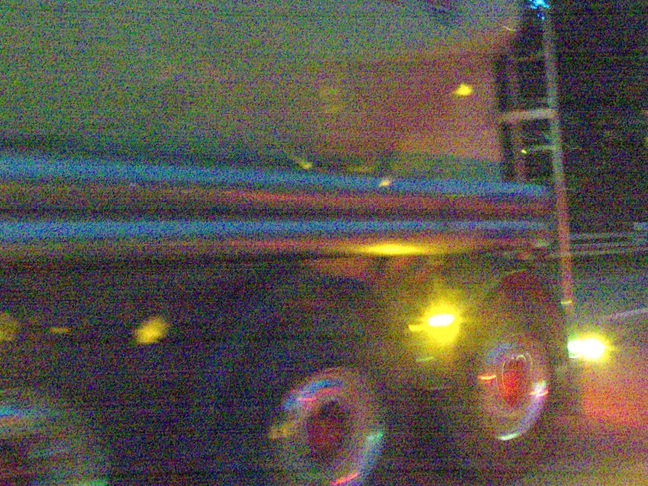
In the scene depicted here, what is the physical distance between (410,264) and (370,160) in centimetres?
95

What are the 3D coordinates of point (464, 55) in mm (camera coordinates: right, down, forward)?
(750, -965, 3324)

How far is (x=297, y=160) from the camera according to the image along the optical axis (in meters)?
3.00

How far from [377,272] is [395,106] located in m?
0.97

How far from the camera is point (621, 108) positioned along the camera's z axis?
17.7 metres

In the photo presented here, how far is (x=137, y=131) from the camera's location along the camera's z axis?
8.07ft

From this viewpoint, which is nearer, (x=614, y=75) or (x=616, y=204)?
(x=614, y=75)

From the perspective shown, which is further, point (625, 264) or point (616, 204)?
point (616, 204)

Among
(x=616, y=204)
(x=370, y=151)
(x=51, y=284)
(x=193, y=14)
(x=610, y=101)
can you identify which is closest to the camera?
(x=193, y=14)

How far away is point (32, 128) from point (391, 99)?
1.65 metres

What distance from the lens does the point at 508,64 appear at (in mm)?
3749

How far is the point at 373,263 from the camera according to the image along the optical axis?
3721 millimetres

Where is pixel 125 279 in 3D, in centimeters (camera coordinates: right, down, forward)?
(-85, 15, 286)

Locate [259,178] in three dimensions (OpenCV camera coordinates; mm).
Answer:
(-258, -257, 2649)

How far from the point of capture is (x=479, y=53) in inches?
135

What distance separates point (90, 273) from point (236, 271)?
28.5 inches

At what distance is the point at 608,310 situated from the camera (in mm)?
9795

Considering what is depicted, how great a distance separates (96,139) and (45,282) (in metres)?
0.64

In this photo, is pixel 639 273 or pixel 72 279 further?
pixel 639 273

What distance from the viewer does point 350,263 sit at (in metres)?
3.55

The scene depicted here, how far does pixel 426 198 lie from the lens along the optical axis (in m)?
3.33

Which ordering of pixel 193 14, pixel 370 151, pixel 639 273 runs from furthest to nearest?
pixel 639 273 → pixel 370 151 → pixel 193 14

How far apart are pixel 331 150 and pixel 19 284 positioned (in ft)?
4.73
